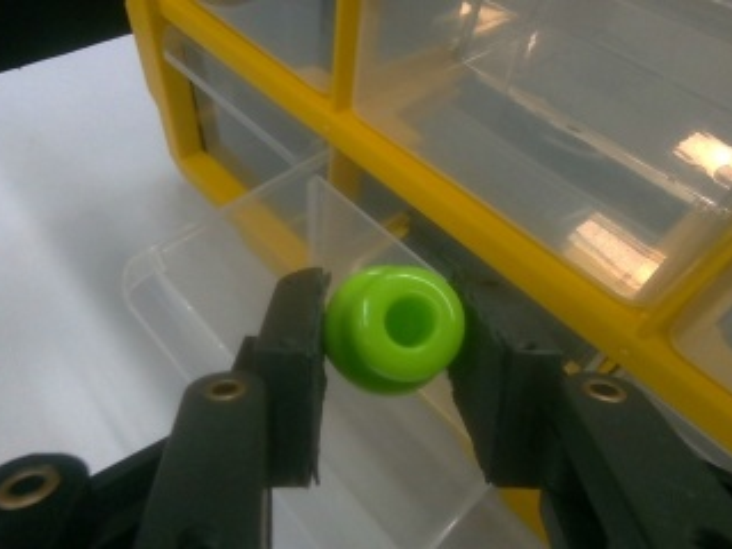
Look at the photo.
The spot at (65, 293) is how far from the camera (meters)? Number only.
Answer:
0.257
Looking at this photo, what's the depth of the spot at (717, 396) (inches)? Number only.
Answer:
5.0
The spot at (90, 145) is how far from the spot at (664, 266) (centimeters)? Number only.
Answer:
33.9
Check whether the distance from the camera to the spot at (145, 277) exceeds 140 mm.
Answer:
yes
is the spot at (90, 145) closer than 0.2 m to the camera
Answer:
no
